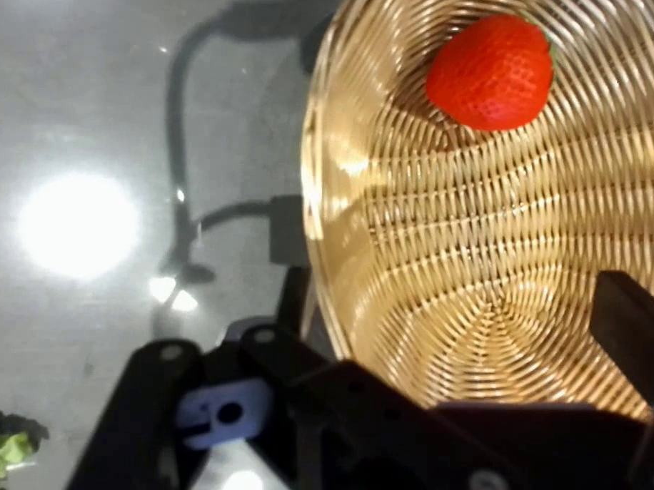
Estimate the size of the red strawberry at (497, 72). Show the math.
Actual size: about 4.6 cm
Endpoints: (429, 72), (552, 72)
Size in the image = 552 - 429 = 123 px
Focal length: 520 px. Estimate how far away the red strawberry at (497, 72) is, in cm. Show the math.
Depth = focal length * actual size / size in the image = 520 * 4.6 / 123 = 19.4 cm
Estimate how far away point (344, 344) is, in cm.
18.1
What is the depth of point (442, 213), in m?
0.24
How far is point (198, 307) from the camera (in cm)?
22.6
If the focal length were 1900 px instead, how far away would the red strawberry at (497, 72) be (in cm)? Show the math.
Depth = focal length * actual size / size in the image = 1900 * 4.6 / 123 = 71.1 cm
